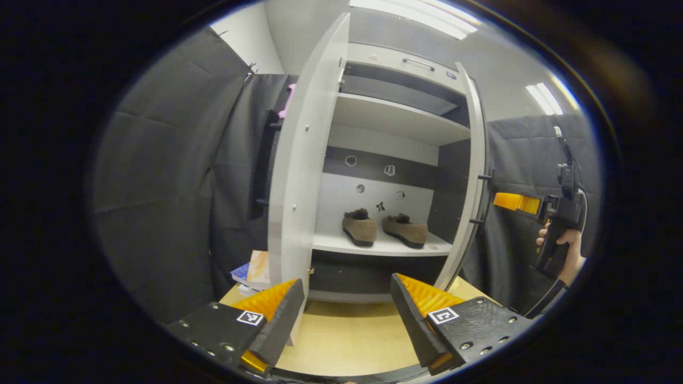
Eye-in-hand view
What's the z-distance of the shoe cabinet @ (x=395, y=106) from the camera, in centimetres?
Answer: Roughly 41 centimetres.
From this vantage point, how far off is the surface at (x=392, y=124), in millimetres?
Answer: Roughly 553 millimetres.
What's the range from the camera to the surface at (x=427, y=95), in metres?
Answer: Roughly 0.50 metres.
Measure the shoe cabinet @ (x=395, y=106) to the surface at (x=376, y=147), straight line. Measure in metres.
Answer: Roughly 0.28 metres.
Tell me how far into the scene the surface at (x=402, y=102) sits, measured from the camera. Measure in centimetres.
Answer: Roughly 61 centimetres.
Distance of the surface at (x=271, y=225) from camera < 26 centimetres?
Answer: Yes.
